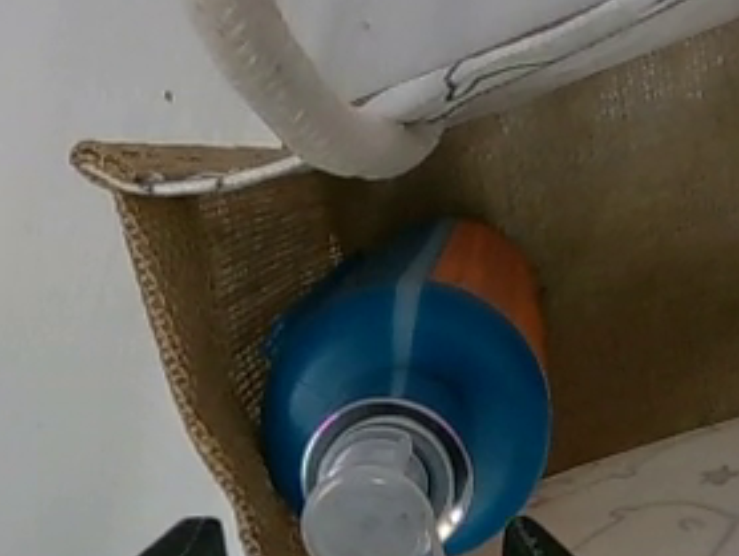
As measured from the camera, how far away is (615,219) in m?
0.312

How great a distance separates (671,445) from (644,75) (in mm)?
105

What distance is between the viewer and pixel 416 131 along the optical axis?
0.582ft

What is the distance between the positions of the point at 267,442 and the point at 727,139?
0.177 metres

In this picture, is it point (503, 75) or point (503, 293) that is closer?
point (503, 75)

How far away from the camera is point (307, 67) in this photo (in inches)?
5.24

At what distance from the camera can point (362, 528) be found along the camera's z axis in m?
0.151

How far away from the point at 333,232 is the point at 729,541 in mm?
147

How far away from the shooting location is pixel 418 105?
168 mm

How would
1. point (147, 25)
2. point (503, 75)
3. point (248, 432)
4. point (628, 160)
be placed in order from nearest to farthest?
1. point (503, 75)
2. point (248, 432)
3. point (628, 160)
4. point (147, 25)

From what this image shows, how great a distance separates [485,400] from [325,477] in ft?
0.150

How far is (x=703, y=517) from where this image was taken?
247mm

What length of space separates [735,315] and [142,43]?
0.651 ft

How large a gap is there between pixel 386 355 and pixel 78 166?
0.062 m

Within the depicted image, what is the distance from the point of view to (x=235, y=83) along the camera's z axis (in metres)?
0.128

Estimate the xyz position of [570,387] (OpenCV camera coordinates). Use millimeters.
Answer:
(62, 34, 321)

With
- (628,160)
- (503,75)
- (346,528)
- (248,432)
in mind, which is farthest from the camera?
(628,160)

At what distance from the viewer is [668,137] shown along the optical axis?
306mm

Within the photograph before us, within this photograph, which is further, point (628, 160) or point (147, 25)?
point (147, 25)

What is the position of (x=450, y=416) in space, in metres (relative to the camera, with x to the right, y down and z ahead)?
(0.014, 0.024, 0.182)

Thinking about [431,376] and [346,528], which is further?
[431,376]

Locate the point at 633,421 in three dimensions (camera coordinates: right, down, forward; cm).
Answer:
(8.2, 4.4, 31.9)

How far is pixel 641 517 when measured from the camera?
0.840 feet
